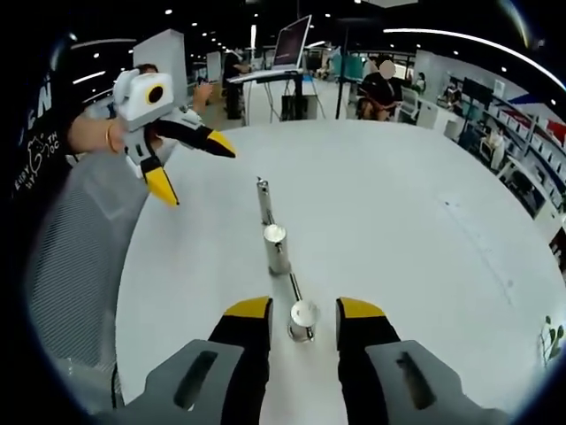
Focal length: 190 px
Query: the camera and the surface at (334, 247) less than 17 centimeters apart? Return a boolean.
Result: false
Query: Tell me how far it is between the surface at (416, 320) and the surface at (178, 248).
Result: 30.8 centimeters
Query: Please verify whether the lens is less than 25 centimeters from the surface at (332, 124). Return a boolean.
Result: false
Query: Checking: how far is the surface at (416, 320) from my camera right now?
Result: 15.1 centimeters
